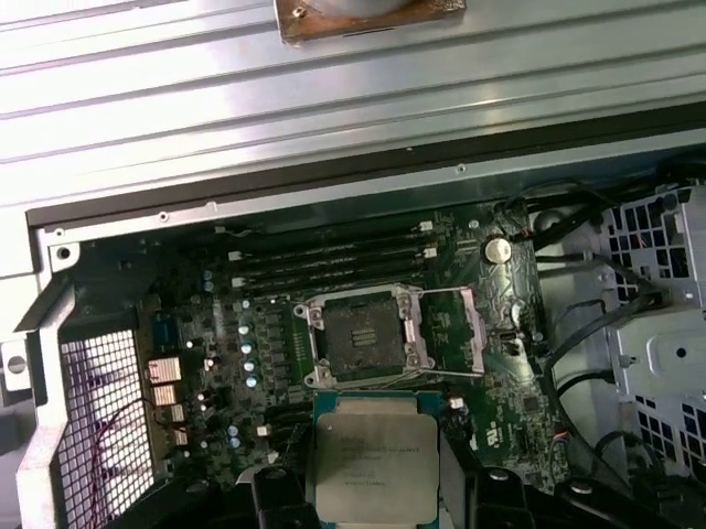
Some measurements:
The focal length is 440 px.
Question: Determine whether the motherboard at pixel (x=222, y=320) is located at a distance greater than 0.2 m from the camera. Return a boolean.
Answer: True

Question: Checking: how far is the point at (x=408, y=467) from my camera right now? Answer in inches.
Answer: 6.0 in

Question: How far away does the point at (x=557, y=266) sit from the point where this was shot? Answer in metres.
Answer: 0.359 m

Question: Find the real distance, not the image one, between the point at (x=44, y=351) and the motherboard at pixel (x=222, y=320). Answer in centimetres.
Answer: 14.3 cm

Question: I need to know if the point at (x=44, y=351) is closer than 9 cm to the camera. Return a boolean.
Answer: False

